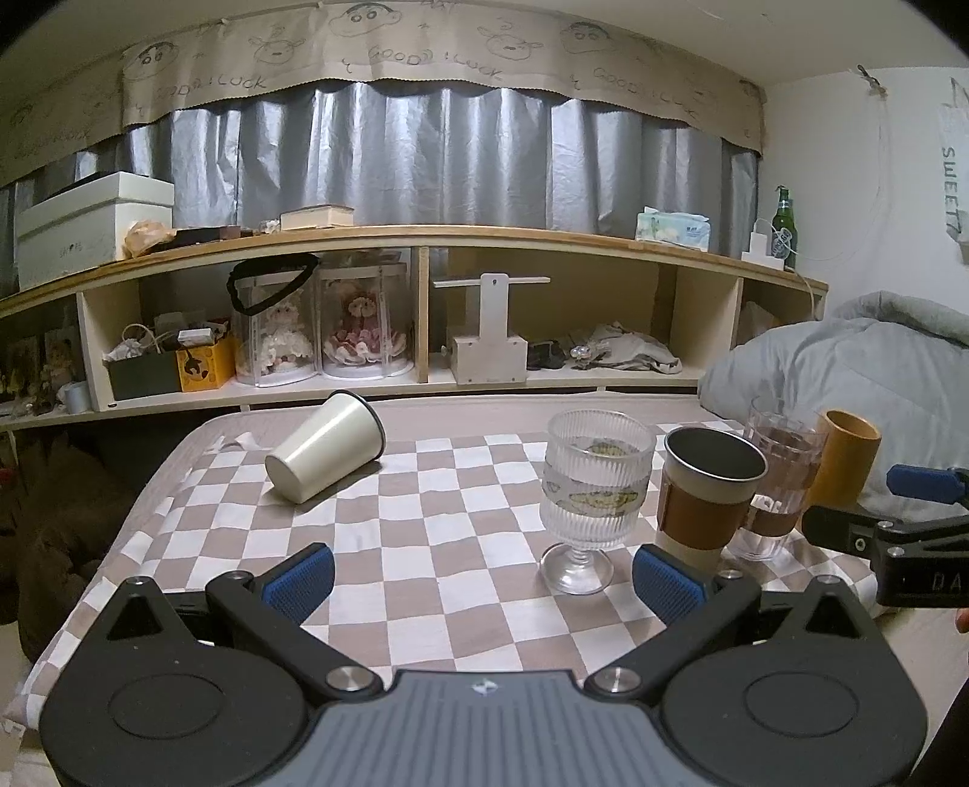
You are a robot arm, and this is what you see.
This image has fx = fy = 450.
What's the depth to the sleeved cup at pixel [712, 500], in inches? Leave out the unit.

11.2

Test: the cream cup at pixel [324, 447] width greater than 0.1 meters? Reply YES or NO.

NO

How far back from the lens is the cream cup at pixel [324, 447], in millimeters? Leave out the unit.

402

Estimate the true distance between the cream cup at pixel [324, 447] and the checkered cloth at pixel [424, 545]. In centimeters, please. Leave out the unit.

13.4

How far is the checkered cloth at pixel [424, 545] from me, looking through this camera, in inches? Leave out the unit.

14.2

